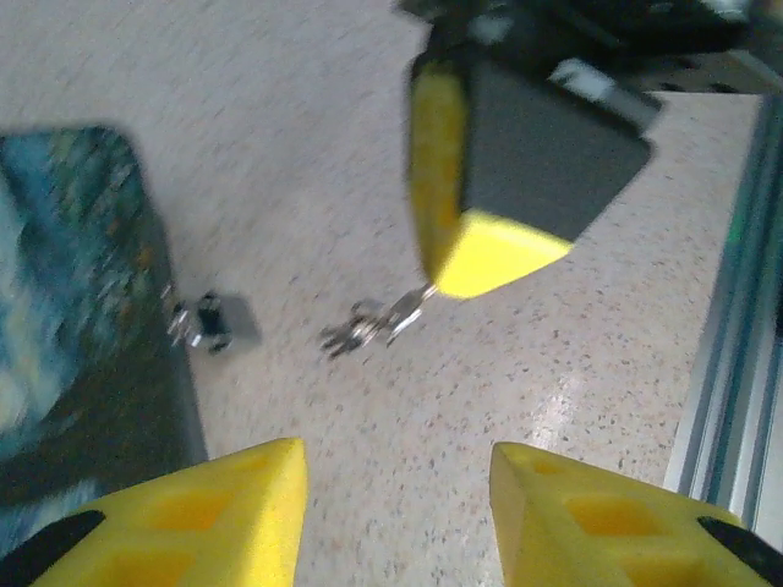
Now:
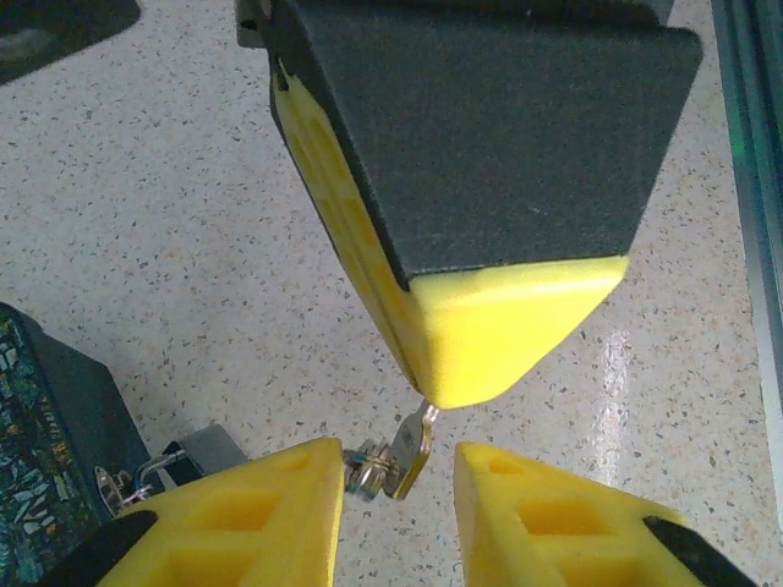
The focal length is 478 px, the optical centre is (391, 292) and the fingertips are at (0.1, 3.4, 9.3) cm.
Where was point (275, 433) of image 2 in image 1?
[286, 322]
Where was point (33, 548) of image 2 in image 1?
[110, 315]
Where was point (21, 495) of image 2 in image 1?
[111, 273]
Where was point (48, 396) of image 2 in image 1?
[141, 217]
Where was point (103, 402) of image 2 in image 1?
[162, 246]
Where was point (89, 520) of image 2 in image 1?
[152, 314]
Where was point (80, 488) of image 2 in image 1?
[152, 288]
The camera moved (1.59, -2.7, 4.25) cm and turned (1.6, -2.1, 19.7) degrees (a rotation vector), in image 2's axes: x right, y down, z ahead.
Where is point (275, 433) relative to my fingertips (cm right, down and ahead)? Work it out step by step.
In image 1: (286, 322)
Lens distortion: small
With the camera's turn undone = (286, 322) rotated by (-1.6, 2.1, -19.7) degrees = (322, 365)
Shift in y = 365 - 433 = -68 px
Pixels from centre = 365 - 292 = 73 px
Depth = (focal length * move down - pixels from centre * move ahead) / shift = (478 * (-2.7) - 73 * 4.25) / (-68) = (-1290.6 - 310.25) / (-68) = -1600.85 / (-68) = 23.5 cm
Right of the camera = (x - centre x) * depth / focal length = (275 - 391) * 23.5 / 478 = -5.7 cm
Down from the camera = (y - centre y) * depth / focal length = (433 - 292) * 23.5 / 478 = 6.9 cm
From the fingertips = (right, down, depth) - fingertips = (-5.7, 6.9, 23.5) - (0.1, 3.4, 9.3) = (-5.8, 3.5, 14.2) cm
Between the fingers? no
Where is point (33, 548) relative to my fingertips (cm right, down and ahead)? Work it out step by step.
In image 1: (110, 315)
Lens distortion: small
With the camera's turn undone = (110, 315) rotated by (-1.6, 2.1, -19.7) degrees = (157, 417)
Shift in y = 417 - 548 = -131 px
Pixels from centre = 417 - 292 = 125 px
Depth = (focal length * move down - pixels from centre * move ahead) / shift = (478 * (-2.7) - 125 * 4.25) / (-131) = (-1290.6 - 531.25) / (-131) = -1821.85 / (-131) = 13.9 cm
Right of the camera = (x - centre x) * depth / focal length = (33 - 391) * 13.9 / 478 = -10.4 cm
Down from the camera = (y - centre y) * depth / focal length = (548 - 292) * 13.9 / 478 = 7.4 cm
From the fingertips = (right, down, depth) - fingertips = (-10.4, 7.4, 13.9) - (0.1, 3.4, 9.3) = (-10.5, 4.0, 4.6) cm
Between the fingers? no
